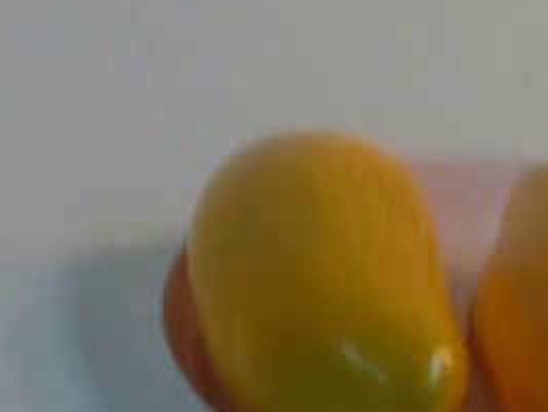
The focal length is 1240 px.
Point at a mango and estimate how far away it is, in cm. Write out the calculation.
Position in the image: (331, 340)
Edges: (201, 324), (441, 263)
Apparent size = sqrt((441 - 201)^2 + (324 - 263)^2) = 248 px
Actual size: about 6.1 cm
Distance = focal length * actual size / apparent size = 1240 * 6.1 / 248 = 30.5 cm
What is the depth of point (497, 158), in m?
0.41
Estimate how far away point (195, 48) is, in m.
0.53
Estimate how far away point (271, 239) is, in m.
0.31
